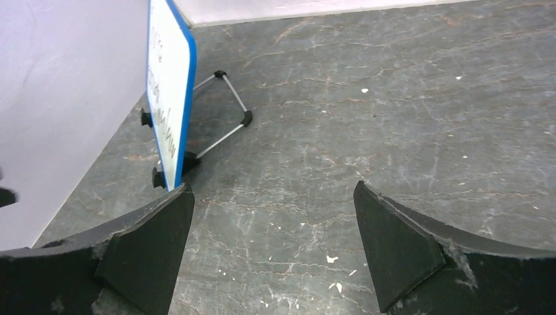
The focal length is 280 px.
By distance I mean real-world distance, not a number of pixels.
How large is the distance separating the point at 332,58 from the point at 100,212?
431mm

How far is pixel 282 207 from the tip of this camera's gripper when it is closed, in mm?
168

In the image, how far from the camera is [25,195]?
0.52 m

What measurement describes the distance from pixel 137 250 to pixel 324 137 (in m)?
0.27

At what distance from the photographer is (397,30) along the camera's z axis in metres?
0.37

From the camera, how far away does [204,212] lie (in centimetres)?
35.9

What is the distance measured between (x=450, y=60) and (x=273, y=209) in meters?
0.26

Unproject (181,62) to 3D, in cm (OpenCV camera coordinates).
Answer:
(-8.9, -9.1, 26.5)

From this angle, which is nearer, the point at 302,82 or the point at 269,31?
the point at 302,82

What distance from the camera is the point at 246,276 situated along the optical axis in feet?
0.95

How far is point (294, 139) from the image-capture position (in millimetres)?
353

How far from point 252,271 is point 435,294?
9.48 inches

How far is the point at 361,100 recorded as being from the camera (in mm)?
339

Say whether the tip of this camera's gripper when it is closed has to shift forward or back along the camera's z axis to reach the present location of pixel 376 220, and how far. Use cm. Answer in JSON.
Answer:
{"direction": "back", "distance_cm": 3.5}

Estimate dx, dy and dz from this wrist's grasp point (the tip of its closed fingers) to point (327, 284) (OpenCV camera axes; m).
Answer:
(0.047, 0.097, 0.105)

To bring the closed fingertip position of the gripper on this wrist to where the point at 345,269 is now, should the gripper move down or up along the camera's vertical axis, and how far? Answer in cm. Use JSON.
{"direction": "down", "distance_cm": 8.3}

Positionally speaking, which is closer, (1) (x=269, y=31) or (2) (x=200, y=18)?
(1) (x=269, y=31)

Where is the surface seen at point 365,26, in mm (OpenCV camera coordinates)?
(127, -188, 401)

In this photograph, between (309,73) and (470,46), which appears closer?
(470,46)

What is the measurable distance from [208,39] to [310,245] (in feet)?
1.58

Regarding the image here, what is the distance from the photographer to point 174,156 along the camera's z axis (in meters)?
0.31

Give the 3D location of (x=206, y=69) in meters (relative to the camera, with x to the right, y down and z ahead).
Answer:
(-0.132, -0.166, 0.530)

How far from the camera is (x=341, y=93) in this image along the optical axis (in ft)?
1.17

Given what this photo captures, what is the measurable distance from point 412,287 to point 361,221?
50mm

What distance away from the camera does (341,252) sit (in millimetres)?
262

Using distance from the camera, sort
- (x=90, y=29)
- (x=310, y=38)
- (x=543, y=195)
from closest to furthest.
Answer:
(x=543, y=195) → (x=310, y=38) → (x=90, y=29)

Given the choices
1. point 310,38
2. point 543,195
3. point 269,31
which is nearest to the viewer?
point 543,195
